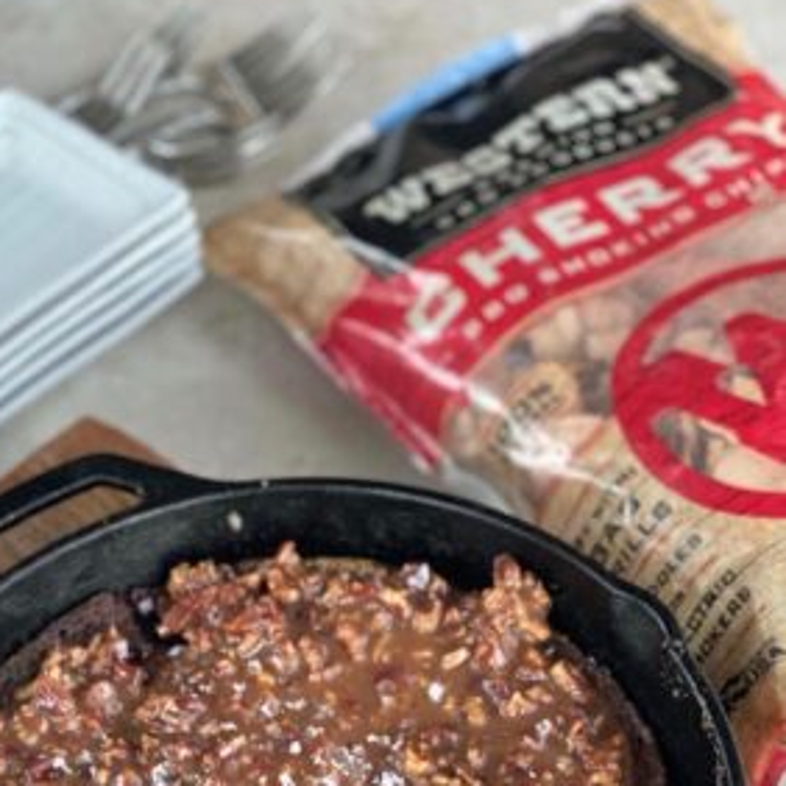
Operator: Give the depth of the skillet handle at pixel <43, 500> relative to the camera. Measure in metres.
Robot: 0.931 m or so.
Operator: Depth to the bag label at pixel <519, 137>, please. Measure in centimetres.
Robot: Depth: 105.3 cm.
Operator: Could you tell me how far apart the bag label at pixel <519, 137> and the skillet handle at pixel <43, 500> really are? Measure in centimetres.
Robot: ~26.1 cm
